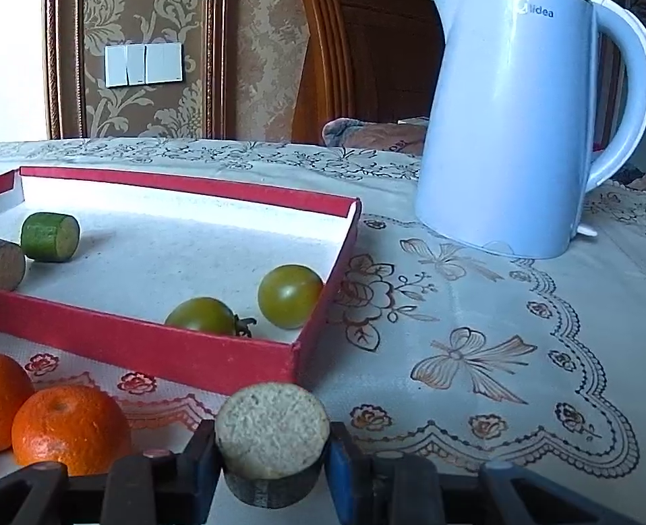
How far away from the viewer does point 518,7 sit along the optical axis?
33.4cm

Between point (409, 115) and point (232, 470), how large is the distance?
1452 millimetres

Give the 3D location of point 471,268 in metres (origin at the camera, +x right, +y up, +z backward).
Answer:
(0.108, -0.003, -0.356)

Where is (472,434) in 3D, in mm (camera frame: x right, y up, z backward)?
(66, -73, -203)

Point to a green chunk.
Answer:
(50,237)

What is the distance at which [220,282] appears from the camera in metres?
0.303

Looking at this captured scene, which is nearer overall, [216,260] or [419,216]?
[216,260]

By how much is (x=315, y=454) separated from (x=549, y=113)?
346mm

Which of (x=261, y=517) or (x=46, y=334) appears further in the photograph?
(x=46, y=334)

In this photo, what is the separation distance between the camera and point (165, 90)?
1.040m

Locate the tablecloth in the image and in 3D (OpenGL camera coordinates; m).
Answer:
[524,368], at (0.108, -0.054, -0.248)

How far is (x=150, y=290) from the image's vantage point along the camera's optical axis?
0.941 ft

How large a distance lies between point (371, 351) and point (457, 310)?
0.074m

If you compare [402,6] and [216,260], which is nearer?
[216,260]

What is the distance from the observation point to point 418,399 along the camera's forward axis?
22.3 centimetres

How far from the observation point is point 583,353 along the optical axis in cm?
26.9

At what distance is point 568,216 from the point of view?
0.399m

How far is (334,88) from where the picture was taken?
1227 millimetres

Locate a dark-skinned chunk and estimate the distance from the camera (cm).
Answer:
[272,440], 12.1 cm

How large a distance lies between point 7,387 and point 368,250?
26.5 centimetres
